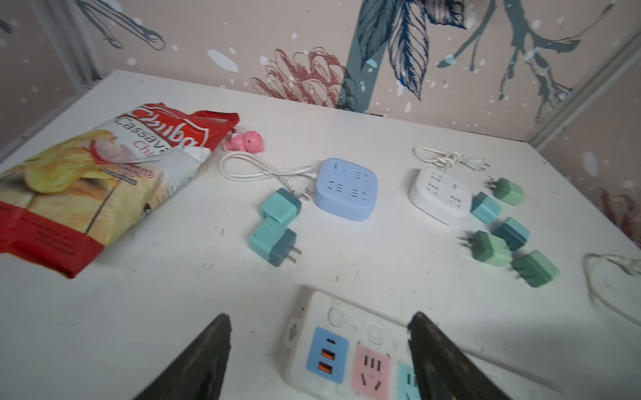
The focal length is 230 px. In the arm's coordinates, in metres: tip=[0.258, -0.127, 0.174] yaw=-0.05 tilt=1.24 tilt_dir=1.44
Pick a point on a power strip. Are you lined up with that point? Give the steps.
Power strip: at (350, 357)
Where the gripper would land if lowered vertically: (277, 381)
Gap right in the picture ≈ 0.063 m
Gap up in the picture ≈ 0.014 m
Picture right, in the arm's axes = (cos(yaw), sin(yaw)) = (cos(-0.05), sin(-0.05)) = (0.999, -0.050)
Picture up, in the arm's axes = (-sin(yaw), cos(yaw)) = (0.050, 0.999)
Move = gap right * picture right + gap up * picture up = 0.063 * (0.999, -0.050) + 0.014 * (0.050, 0.999) = (0.064, 0.011) m
New position = tip + move = (0.258, -0.127) + (0.064, 0.011) = (0.322, -0.116) m
Distance to move = sqrt(0.064^2 + 0.011^2) = 0.065 m
Lined up (within 0.02 m)? 0.065 >= 0.02, so no
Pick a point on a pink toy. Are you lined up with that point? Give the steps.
Pink toy: at (245, 142)
Where the gripper would land if lowered vertically: (277, 381)
Gap right in the picture ≈ -0.090 m
Gap up in the picture ≈ 0.292 m
Picture right, in the arm's axes = (cos(yaw), sin(yaw)) = (cos(-0.05), sin(-0.05)) = (0.999, -0.050)
Picture up, in the arm's axes = (-sin(yaw), cos(yaw)) = (0.050, 0.999)
Move = gap right * picture right + gap up * picture up = -0.090 * (0.999, -0.050) + 0.292 * (0.050, 0.999) = (-0.075, 0.296) m
New position = tip + move = (0.258, -0.127) + (-0.075, 0.296) = (0.183, 0.169) m
Distance to move = sqrt((-0.075)^2 + 0.296^2) = 0.305 m
Lined up (within 0.02 m)? 0.305 >= 0.02, so no
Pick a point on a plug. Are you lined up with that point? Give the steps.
Plug: at (272, 240)
Where the gripper would land if lowered vertically: (277, 381)
Gap right in the picture ≈ -0.023 m
Gap up in the picture ≈ 0.123 m
Picture right, in the arm's axes = (cos(yaw), sin(yaw)) = (cos(-0.05), sin(-0.05)) = (0.999, -0.050)
Picture up, in the arm's axes = (-sin(yaw), cos(yaw)) = (0.050, 0.999)
Move = gap right * picture right + gap up * picture up = -0.023 * (0.999, -0.050) + 0.123 * (0.050, 0.999) = (-0.017, 0.124) m
New position = tip + move = (0.258, -0.127) + (-0.017, 0.124) = (0.241, -0.003) m
Distance to move = sqrt((-0.017)^2 + 0.124^2) = 0.125 m
Lined up (within 0.02 m)? 0.125 >= 0.02, so no
